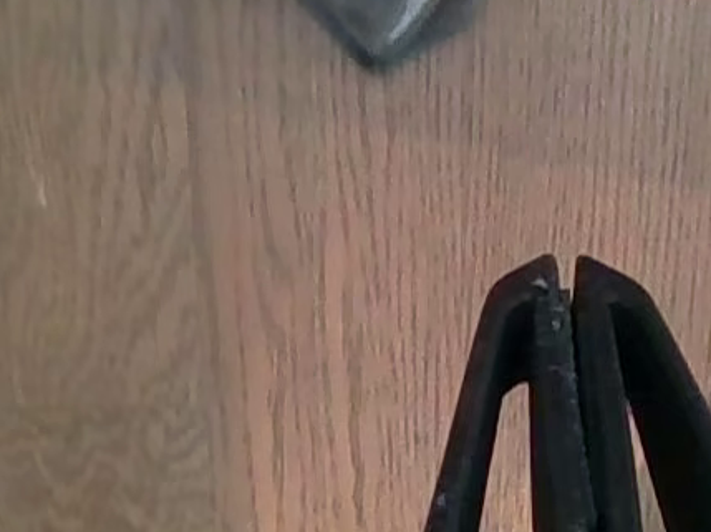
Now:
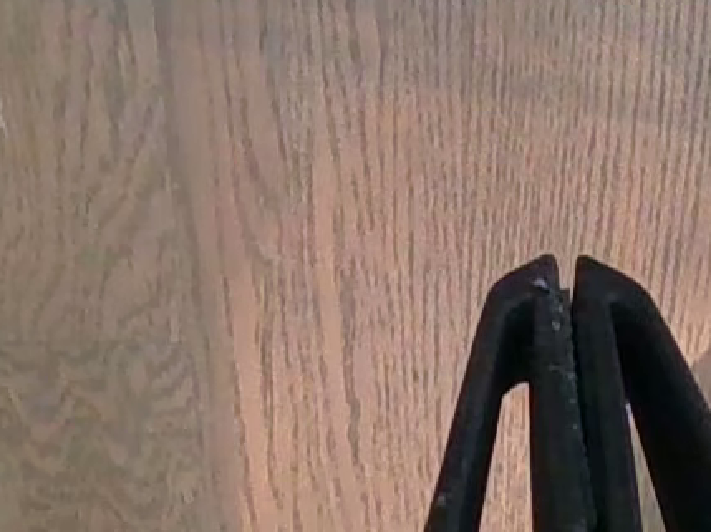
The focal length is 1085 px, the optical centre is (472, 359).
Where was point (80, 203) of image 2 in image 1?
[110, 276]
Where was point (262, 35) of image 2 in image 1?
[281, 125]
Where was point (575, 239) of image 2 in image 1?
hidden
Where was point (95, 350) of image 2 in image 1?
[118, 414]
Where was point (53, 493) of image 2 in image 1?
out of view
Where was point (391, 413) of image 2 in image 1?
[394, 475]
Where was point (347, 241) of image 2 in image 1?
[354, 312]
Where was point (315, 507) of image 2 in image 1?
out of view
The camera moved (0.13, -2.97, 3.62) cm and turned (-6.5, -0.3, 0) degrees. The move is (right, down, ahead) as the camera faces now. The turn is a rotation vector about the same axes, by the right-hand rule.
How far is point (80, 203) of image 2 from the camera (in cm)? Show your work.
Same point in image 1: (110, 276)
Lens distortion: small
Without the rotation = (110, 276) rotated by (6.5, 0.3, 0) degrees = (111, 151)
Disparity in y = 151 - 203 = -52 px
Pixels from centre = 151 - 359 = -208 px
Depth = (focal length × move down - pixels from centre × move ahead) / disparity = (1085 × (-2.97) - (-208) × 3.62) / (-52) = (-3222.45 - (-752.96)) / (-52) = -2469.49 / (-52) = 47.5 cm
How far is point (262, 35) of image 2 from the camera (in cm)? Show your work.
Same point in image 1: (281, 125)
Lens distortion: small
Without the rotation = (281, 125) rotated by (6.5, 0.3, 0) degrees = (281, -7)
Disparity in y = -7 - 35 = -42 px
Pixels from centre = -7 - 359 = -366 px
Depth = (focal length × move down - pixels from centre × move ahead) / disparity = (1085 × (-2.97) - (-366) × 3.62) / (-42) = (-3222.45 - (-1324.92)) / (-42) = -1897.53 / (-42) = 45.2 cm
